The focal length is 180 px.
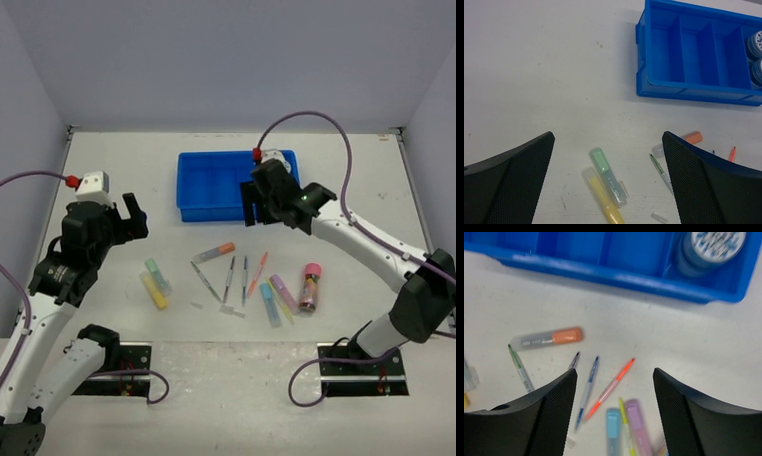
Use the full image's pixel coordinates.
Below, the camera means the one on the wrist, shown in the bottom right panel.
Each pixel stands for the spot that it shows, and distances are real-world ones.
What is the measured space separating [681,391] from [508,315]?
0.309 meters

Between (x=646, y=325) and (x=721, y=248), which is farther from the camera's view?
(x=646, y=325)

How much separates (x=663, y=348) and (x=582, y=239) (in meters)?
0.210

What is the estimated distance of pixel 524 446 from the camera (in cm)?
6.6

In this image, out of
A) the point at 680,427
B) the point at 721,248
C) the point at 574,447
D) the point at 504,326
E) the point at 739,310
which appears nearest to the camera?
the point at 680,427

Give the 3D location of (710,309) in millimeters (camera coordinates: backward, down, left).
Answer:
(-285, -58, -148)

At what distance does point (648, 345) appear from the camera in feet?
0.979

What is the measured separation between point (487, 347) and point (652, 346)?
28.2 cm

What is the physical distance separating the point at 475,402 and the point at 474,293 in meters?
0.192

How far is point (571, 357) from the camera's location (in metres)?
0.308

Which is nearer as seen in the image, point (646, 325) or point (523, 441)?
point (523, 441)

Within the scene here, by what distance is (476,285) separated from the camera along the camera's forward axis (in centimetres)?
29.8

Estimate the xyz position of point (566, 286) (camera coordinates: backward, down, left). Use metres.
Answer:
(-0.291, -0.096, 0.080)

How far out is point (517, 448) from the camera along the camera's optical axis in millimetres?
64

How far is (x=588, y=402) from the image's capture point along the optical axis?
1.043 ft

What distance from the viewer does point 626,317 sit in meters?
0.294

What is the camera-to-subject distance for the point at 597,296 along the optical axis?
291 mm
